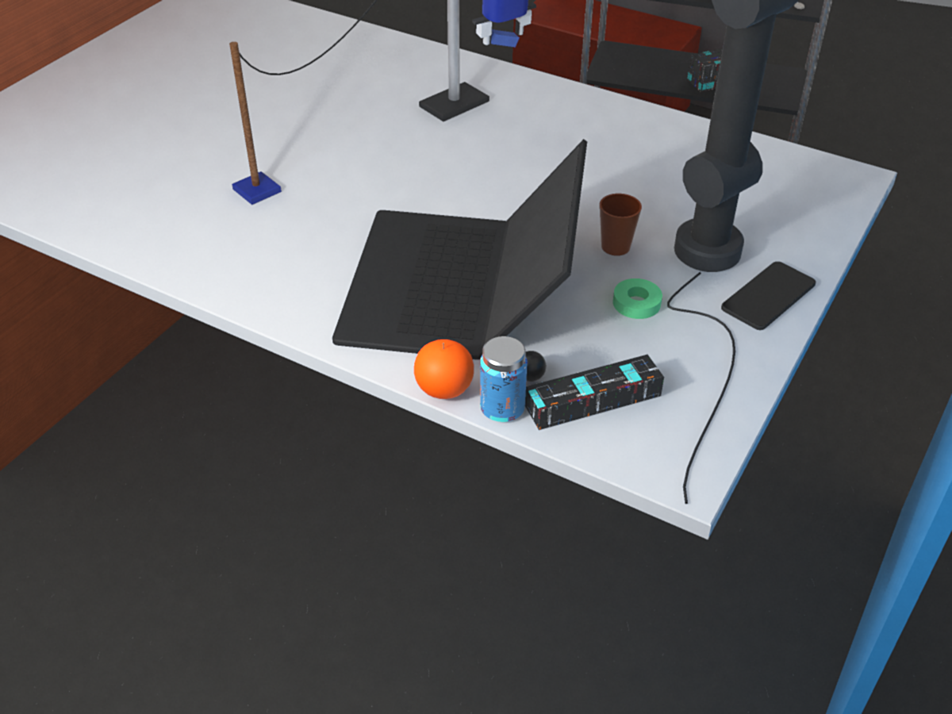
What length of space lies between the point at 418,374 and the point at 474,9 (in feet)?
9.75

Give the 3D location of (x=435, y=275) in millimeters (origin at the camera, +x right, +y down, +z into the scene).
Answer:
(-62, -124, 1660)

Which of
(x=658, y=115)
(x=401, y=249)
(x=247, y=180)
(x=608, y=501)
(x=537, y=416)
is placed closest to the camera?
(x=537, y=416)

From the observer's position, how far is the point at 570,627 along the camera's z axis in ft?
7.05

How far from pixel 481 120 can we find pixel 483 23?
0.21 m

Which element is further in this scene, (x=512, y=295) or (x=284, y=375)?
(x=284, y=375)

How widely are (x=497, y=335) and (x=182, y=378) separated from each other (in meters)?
1.37

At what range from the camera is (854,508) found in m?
2.37

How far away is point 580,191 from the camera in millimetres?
1547

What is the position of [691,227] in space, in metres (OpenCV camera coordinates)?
(0.339, -0.204, 1.716)

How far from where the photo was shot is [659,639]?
212.9 centimetres

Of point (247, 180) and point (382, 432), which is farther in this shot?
point (382, 432)

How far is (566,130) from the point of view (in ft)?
6.52

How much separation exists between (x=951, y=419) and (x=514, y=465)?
1028 mm

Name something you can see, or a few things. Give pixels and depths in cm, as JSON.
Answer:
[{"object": "phone", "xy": [768, 295], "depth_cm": 163.6}]

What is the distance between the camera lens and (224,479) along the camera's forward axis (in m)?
2.42

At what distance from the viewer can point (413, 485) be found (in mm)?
2409

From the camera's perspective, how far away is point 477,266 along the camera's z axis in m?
1.68
